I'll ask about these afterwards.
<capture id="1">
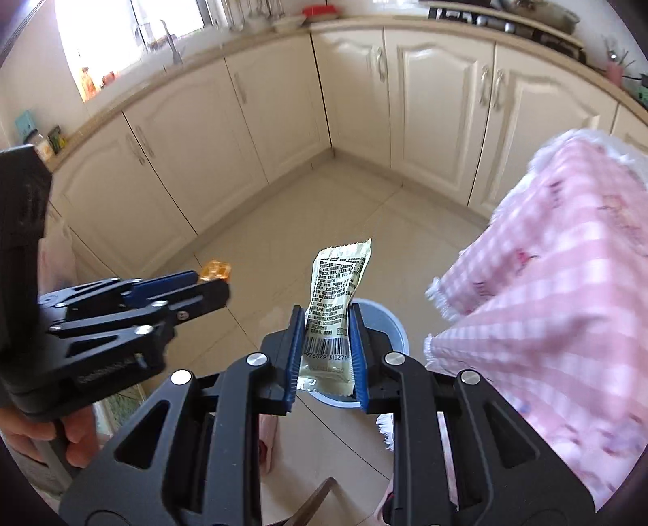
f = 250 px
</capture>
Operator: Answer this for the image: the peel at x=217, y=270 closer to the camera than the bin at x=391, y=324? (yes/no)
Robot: yes
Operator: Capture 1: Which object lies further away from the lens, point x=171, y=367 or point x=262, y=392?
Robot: point x=171, y=367
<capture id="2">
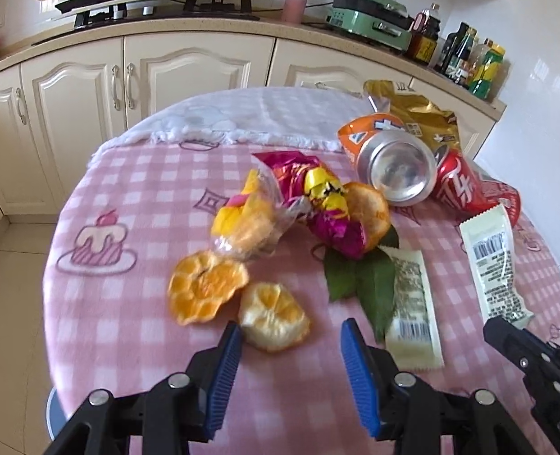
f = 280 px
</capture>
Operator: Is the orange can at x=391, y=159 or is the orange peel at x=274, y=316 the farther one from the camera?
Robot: the orange can
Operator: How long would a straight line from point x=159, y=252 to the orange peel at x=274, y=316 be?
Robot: 7.5 centimetres
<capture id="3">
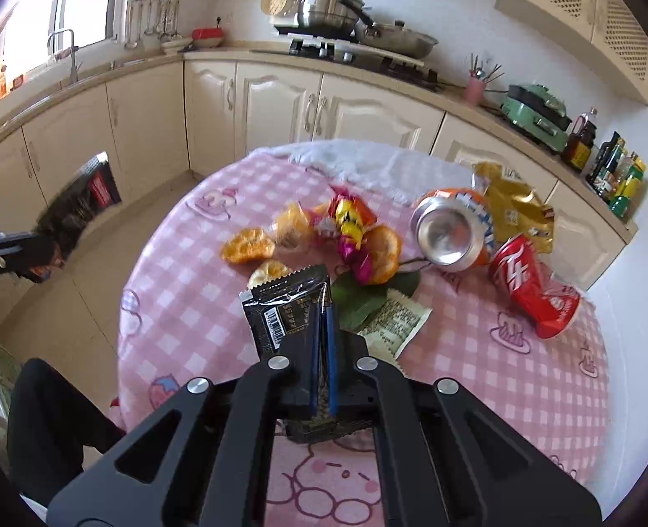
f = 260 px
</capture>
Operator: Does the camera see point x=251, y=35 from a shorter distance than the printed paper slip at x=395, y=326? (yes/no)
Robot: no
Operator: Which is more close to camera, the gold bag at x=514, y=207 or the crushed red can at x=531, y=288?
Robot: the crushed red can
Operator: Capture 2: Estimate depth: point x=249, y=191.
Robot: 17.3 centimetres
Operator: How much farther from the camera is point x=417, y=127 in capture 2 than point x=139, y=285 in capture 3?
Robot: 14.7 centimetres
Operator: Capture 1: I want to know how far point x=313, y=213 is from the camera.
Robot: 113.5 centimetres
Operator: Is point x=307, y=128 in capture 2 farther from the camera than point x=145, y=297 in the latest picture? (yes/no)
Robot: yes
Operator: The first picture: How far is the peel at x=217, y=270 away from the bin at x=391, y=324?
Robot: 45.3 centimetres
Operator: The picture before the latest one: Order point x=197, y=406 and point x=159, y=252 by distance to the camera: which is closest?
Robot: point x=197, y=406
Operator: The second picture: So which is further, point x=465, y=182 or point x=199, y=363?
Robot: point x=465, y=182
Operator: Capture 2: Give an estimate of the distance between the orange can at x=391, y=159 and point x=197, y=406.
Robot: 18.8 centimetres
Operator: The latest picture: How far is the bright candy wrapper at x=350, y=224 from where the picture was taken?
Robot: 17.5 centimetres
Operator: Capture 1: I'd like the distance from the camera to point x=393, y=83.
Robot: 77.3 centimetres
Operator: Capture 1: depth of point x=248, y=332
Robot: 81.9 centimetres
